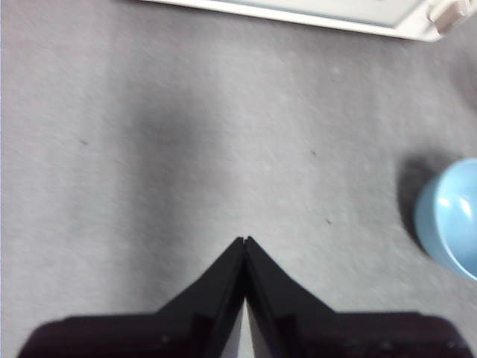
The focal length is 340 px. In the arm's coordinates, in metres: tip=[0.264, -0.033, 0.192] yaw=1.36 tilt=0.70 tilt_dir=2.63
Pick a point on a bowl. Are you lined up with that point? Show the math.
Bowl: pixel (451, 216)
Where the gripper would land if it went straight down: (193, 276)
Error right in the image ~ 0.278 m
Error up in the image ~ 0.065 m
Image right, in the arm's axes = (cos(yaw), sin(yaw)) = (cos(1.36), sin(1.36)) = (0.209, 0.978)
Image up, in the arm's axes = (-sin(yaw), cos(yaw)) = (-0.978, 0.209)
Move = error right * image right + error up * image up = 0.278 * (0.209, 0.978) + 0.065 * (-0.978, 0.209) = (-0.005, 0.285) m
Target = tip + move = (0.264, -0.033) + (-0.005, 0.285) = (0.259, 0.252) m
Length of the move = sqrt((-0.005)**2 + 0.285**2) = 0.285 m
Lined up (within 0.02 m)? 0.285 >= 0.02, so no
